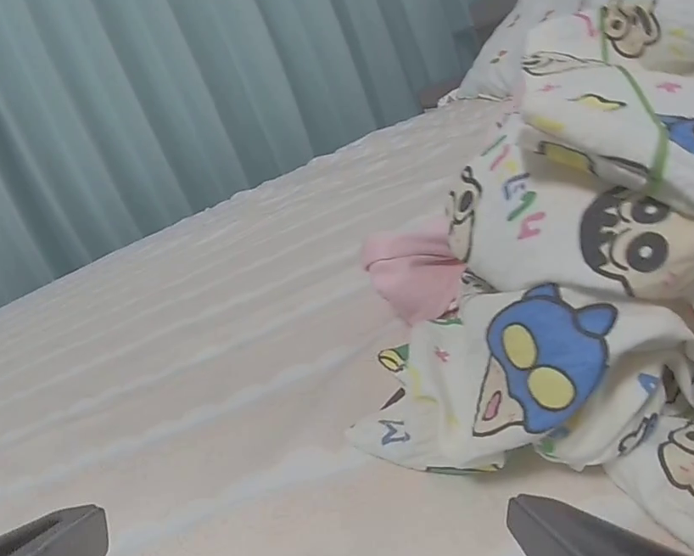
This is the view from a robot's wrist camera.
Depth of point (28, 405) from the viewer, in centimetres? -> 33.0 centimetres
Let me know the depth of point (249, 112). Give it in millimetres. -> 1227 millimetres
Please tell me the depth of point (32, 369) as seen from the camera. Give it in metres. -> 0.412 metres
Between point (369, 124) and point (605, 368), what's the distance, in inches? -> 52.0 inches
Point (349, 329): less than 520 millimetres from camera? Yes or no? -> Yes
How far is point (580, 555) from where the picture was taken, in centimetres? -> 6.6 centimetres
